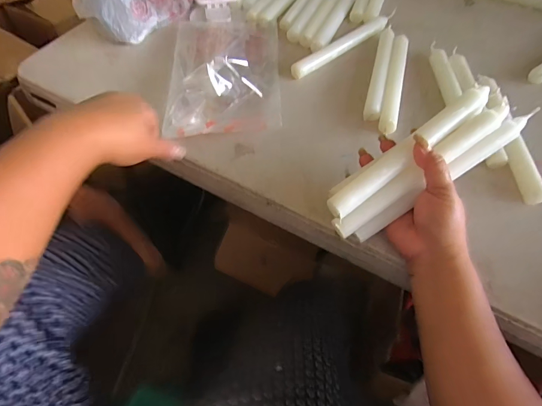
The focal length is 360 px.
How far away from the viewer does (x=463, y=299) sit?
0.318m

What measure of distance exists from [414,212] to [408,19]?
421 mm

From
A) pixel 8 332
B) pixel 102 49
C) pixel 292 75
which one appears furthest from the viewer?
pixel 102 49

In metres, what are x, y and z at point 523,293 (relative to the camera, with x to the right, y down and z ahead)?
(0.252, 0.091, 0.357)

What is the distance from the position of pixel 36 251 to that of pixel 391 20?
0.612 meters

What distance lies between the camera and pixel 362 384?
0.788m

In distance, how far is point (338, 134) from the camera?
1.549ft

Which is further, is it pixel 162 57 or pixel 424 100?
pixel 162 57

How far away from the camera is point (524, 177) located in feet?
1.377

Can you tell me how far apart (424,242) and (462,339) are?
9.0 cm

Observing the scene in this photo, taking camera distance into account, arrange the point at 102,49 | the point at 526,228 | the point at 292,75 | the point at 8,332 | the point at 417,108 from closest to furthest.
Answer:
the point at 8,332
the point at 526,228
the point at 417,108
the point at 292,75
the point at 102,49

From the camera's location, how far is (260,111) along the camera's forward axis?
47.9 centimetres

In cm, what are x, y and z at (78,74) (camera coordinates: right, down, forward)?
(-29.2, -19.4, 55.7)

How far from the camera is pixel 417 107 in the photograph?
0.489m

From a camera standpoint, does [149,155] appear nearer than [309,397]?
Yes

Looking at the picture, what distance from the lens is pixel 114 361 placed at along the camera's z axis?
0.991 metres

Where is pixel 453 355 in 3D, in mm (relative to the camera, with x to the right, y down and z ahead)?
(161, 135, 313)

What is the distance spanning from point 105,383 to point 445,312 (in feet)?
3.150

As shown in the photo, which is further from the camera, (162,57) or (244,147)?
(162,57)

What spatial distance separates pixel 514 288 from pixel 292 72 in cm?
39.3

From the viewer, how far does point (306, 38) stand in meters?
0.585

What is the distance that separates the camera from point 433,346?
12.83 inches

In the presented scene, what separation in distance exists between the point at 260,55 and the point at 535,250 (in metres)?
0.439
